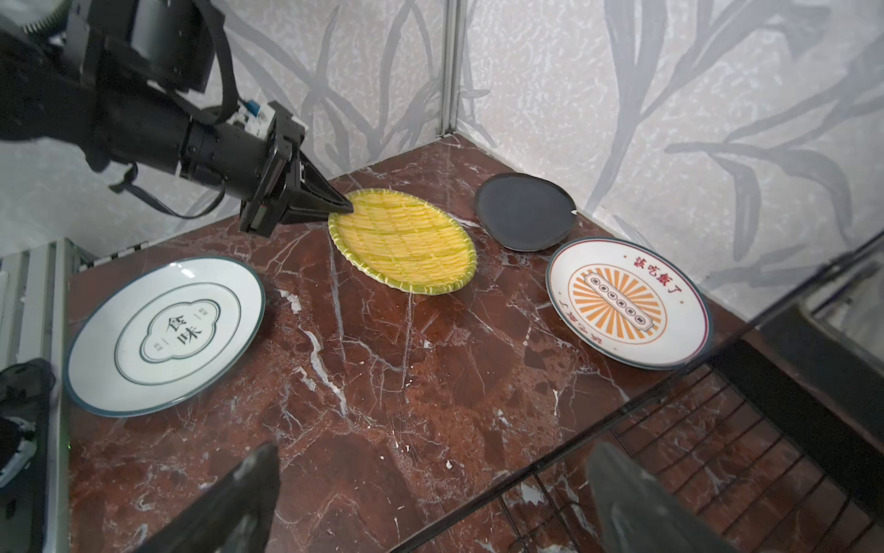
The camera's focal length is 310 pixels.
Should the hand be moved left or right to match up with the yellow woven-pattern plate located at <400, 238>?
left
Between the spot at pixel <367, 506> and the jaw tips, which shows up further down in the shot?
the spot at pixel <367, 506>
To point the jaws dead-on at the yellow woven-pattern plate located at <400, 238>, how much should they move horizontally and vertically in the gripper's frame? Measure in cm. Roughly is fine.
left by 3 cm; down by 5 cm
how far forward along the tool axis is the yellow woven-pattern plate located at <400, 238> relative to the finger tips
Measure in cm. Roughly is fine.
30 cm
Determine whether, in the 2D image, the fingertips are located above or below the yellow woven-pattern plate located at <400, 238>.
below
